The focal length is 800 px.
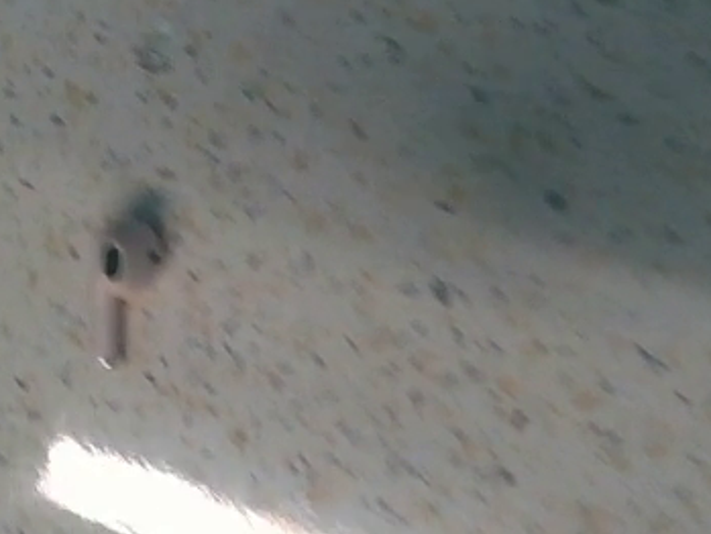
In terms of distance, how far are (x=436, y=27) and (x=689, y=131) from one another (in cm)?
4.8

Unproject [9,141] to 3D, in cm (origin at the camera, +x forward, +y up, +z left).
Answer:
(16.4, 2.6, 7.3)

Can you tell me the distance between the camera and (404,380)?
0.520 ft

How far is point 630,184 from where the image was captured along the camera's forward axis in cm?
14.9

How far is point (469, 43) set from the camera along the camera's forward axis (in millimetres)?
150

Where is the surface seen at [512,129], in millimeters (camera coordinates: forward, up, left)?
(151, 24, -28)

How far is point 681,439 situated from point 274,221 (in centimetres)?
8.8

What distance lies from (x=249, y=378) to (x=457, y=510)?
0.165ft

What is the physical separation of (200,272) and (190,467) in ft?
0.140

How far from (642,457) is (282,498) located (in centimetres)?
7.2

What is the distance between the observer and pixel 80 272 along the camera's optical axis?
165 millimetres

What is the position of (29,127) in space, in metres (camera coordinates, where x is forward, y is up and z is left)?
(0.163, 0.029, 0.068)

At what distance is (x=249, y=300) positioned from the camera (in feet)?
0.528

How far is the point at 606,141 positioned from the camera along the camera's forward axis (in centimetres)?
14.9

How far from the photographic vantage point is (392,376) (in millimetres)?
159

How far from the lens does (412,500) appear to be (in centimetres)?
16.1

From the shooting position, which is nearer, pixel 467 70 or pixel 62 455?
pixel 467 70

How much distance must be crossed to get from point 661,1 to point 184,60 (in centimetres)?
8.6

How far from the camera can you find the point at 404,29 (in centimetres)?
15.1
